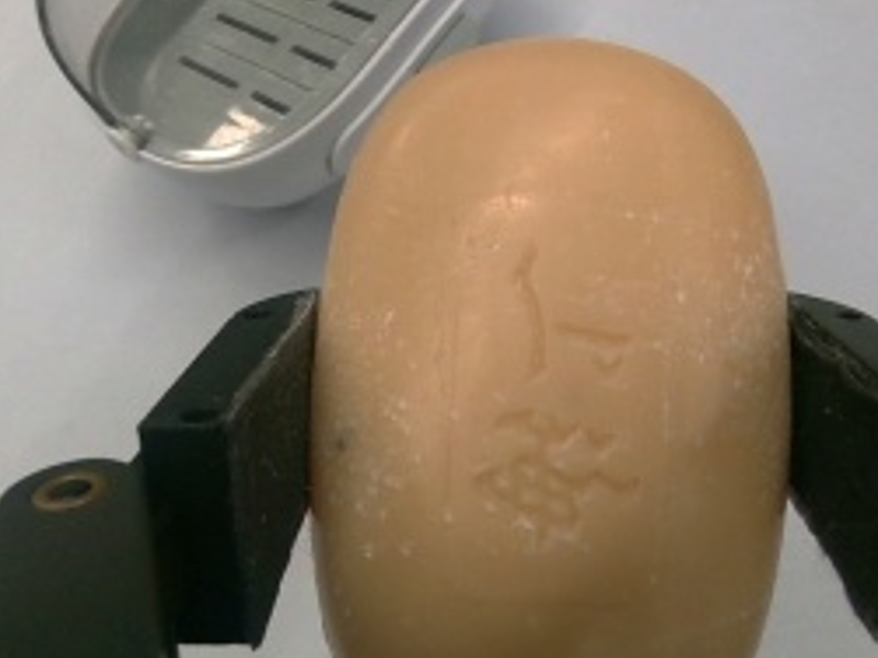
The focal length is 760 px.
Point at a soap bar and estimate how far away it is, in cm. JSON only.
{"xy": [550, 379], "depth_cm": 8.1}
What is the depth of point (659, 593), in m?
0.08
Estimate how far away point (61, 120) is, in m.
0.24
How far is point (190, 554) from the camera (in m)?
0.07
